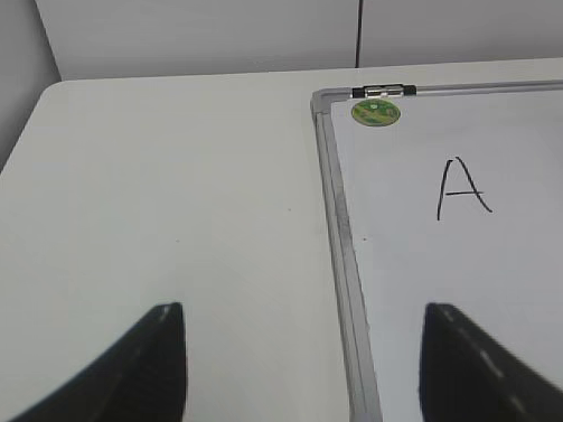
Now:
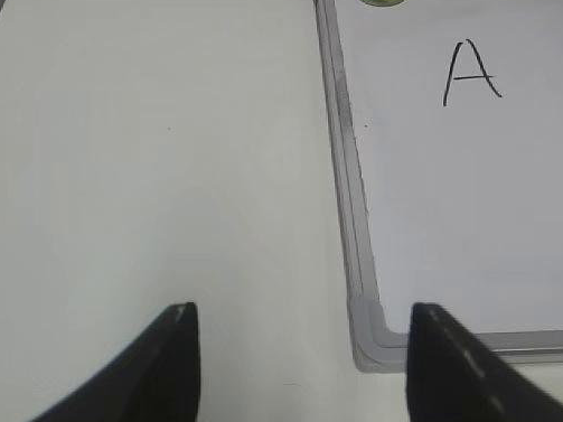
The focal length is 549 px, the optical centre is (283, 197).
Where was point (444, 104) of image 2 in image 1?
[438, 218]
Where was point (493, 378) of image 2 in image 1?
on the gripper
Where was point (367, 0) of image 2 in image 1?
[362, 121]
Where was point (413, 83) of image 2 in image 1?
[408, 198]
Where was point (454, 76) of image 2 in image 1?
[446, 192]
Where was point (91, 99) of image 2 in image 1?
[104, 213]
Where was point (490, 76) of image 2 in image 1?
[480, 192]
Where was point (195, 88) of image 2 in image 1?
[202, 203]
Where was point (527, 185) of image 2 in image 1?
[522, 298]
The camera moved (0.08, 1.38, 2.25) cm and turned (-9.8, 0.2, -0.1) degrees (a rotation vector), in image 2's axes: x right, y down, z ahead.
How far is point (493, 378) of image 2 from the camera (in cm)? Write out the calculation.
In image 1: it moves with the camera, so can't triangulate
Depth ≈ 8.6 cm
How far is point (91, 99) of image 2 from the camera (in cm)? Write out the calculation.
In image 1: (104, 213)
Lens distortion: small
Without the rotation = (104, 213) rotated by (9.8, -0.2, 0.1) degrees = (100, 118)
Shift in y = 118 - 99 = 19 px
Pixels from centre = 118 - 197 = -79 px
Depth = (focal length * move down - pixels from centre * move ahead) / shift = (549 * 1.38 - (-79) * 2.25) / 19 = (757.62 - (-177.75)) / 19 = 935.37 / 19 = 49.2 cm
